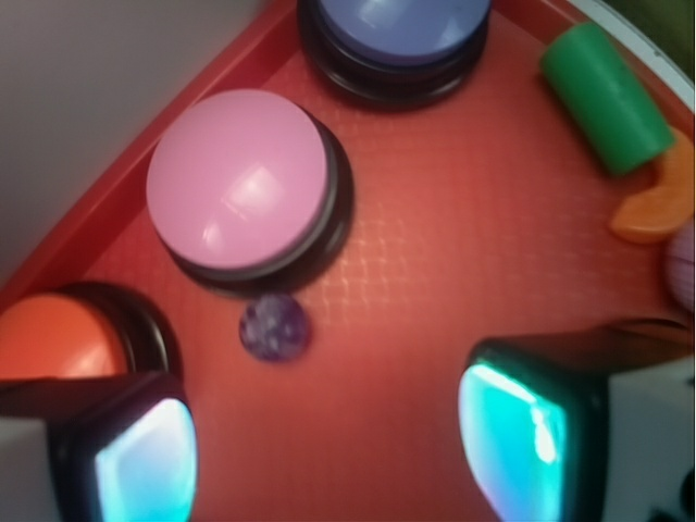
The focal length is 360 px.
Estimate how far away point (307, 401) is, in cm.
14.5
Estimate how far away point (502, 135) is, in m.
0.16
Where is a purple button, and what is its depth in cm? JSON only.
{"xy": [243, 178], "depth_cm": 12.8}
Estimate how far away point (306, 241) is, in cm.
13.0
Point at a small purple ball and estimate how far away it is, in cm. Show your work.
Position in the image: (275, 325)
Opposite edges: (239, 327), (310, 327)
Span in pixels = 310 − 239 = 71 px
Actual span ≈ 2.6 cm
Depth = focal length × actual span / span in pixels = 360 × 2.6 / 71 = 13.2 cm
